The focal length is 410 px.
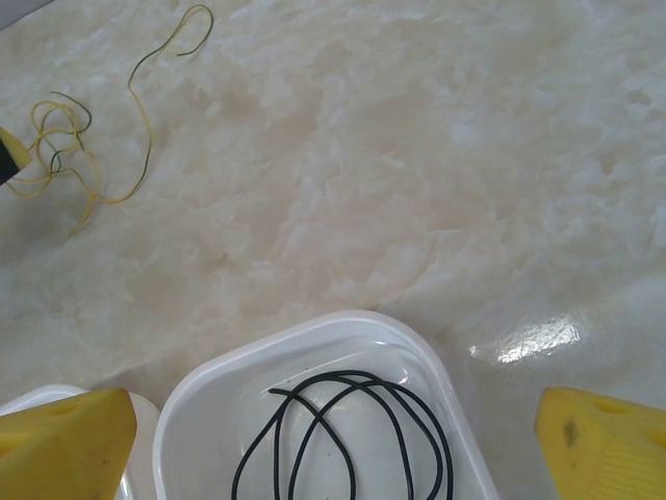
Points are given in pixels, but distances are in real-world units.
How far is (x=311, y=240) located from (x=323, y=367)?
88 mm

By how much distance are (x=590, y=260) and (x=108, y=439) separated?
0.260m

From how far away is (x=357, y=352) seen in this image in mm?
262

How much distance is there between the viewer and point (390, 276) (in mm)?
274

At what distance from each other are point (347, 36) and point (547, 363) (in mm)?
277

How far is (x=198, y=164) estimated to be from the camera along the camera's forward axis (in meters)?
0.333

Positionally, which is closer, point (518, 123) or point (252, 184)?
point (518, 123)

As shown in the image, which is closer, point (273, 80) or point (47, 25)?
point (273, 80)

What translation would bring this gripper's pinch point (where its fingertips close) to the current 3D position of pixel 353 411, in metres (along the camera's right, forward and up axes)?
(0.012, 0.163, -0.063)

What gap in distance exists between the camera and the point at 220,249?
1.021 feet

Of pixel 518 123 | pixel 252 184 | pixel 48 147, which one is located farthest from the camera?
pixel 48 147

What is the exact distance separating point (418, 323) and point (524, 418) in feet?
0.264

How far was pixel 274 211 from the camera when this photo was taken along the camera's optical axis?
0.307 metres

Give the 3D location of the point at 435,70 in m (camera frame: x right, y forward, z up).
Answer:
(0.075, 0.298, 0.135)

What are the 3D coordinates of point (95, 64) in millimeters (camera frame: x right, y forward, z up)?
(-229, 390, 183)

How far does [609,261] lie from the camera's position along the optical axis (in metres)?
0.242

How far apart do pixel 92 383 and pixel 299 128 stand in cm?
25.4

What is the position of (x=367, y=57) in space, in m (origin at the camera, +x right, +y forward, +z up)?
(0.027, 0.315, 0.152)

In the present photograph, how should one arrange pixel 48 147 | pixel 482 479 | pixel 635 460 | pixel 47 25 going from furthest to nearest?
pixel 47 25 > pixel 48 147 > pixel 482 479 > pixel 635 460

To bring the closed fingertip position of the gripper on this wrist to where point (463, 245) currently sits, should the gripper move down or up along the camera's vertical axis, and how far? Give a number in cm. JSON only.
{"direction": "up", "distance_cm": 4.1}

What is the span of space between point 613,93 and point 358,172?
173mm

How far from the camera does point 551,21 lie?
284 millimetres

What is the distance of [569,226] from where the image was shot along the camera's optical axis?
252mm

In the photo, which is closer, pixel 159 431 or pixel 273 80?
pixel 159 431

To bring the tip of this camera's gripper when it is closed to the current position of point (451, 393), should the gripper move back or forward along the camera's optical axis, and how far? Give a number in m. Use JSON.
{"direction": "forward", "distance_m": 0.096}

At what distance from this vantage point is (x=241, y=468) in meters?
0.243

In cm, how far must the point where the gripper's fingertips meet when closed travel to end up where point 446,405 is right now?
11.5
